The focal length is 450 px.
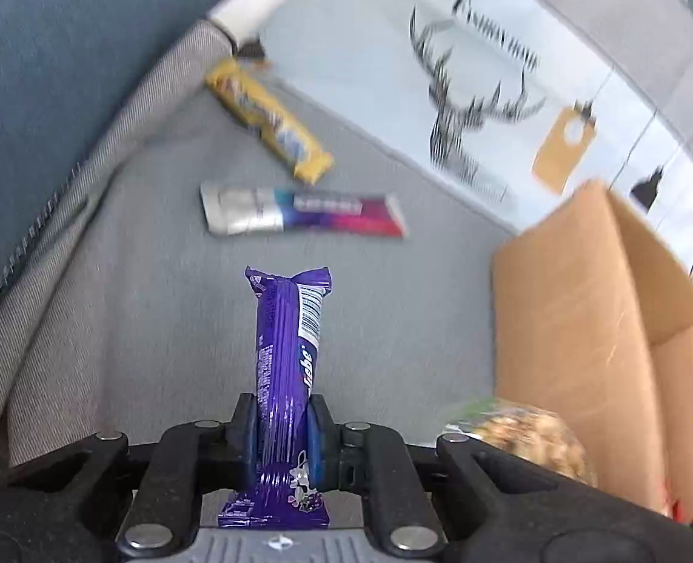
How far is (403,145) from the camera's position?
1.391ft

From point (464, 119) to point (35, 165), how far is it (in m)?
0.458

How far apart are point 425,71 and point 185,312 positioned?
0.392 meters

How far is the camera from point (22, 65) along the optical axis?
0.377ft

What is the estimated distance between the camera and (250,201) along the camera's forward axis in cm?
28.7

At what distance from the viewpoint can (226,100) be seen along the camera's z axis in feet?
1.030

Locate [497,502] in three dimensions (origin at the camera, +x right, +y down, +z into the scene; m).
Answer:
(0.027, 0.037, 0.069)

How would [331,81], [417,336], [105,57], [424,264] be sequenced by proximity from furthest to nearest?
[331,81]
[424,264]
[417,336]
[105,57]

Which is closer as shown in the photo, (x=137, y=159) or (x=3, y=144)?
(x=3, y=144)

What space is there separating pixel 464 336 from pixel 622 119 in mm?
415

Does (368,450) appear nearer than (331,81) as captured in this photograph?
Yes

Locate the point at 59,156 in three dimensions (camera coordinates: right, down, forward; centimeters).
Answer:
(-12.4, -5.7, 16.4)

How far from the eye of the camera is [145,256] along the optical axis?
23.2 centimetres

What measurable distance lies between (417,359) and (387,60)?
33.2cm

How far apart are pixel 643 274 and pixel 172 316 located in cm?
42.4

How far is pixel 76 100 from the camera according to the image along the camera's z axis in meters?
0.156

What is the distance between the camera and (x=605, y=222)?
28.9 cm

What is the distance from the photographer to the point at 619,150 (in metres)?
0.521

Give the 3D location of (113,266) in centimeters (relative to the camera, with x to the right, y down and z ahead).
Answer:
(-11.8, -0.8, 20.8)

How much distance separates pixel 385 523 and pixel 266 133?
304 millimetres

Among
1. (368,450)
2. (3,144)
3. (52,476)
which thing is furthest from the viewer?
(3,144)

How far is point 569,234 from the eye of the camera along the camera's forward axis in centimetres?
32.1

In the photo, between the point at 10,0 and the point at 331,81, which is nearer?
the point at 10,0
